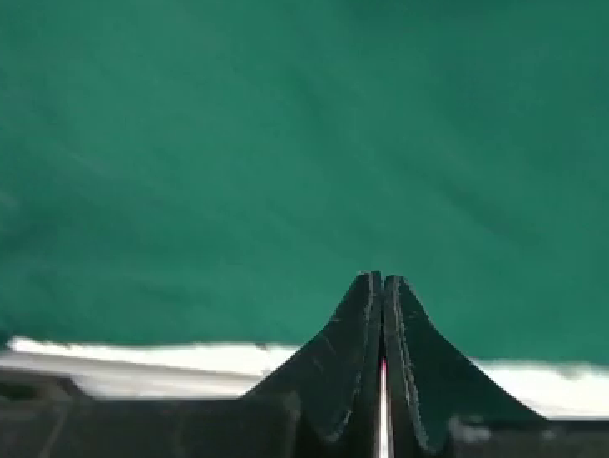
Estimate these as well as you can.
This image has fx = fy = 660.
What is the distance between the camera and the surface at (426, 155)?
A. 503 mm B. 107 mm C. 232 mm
C. 232 mm
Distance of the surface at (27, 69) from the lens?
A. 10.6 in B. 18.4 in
A. 10.6 in
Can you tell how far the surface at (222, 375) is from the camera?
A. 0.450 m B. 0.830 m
A. 0.450 m
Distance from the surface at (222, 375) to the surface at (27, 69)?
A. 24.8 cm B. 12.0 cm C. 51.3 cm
A. 24.8 cm
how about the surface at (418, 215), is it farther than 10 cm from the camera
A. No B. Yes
B. Yes
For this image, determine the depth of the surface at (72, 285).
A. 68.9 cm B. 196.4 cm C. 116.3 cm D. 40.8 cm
D. 40.8 cm
